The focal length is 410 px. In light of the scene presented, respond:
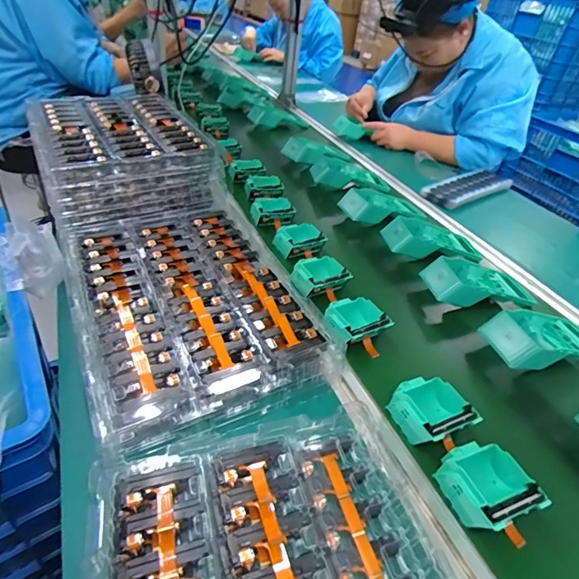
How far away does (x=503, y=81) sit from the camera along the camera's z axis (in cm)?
110.7

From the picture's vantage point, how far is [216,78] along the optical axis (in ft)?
5.07

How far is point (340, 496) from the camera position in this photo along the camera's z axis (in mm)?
386

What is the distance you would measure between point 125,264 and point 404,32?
976mm

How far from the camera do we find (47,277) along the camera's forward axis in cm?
55.9

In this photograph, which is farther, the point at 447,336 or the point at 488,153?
the point at 488,153

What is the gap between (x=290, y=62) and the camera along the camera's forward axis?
143.3cm

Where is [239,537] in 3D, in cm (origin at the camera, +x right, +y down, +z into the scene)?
(-4.2, 20.4, 33.4)

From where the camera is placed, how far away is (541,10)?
178.0 cm

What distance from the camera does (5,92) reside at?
1.24 metres

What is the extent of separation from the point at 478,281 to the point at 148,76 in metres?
0.81

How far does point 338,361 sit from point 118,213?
1.371 feet

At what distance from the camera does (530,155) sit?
5.799 feet

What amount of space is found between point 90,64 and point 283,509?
53.80 inches

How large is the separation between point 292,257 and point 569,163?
4.964 ft

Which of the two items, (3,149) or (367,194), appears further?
(3,149)

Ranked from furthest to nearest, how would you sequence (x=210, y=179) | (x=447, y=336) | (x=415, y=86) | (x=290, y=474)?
(x=415, y=86) → (x=210, y=179) → (x=447, y=336) → (x=290, y=474)

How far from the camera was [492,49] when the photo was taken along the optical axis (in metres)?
1.13

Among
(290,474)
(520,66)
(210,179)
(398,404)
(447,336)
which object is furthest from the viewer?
(520,66)

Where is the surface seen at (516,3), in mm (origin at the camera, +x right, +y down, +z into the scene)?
(1024, -1291, 1835)

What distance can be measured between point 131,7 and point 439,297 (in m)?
1.84

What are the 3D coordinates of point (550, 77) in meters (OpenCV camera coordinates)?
(1.107, -0.899, 1.725)

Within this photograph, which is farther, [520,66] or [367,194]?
[520,66]
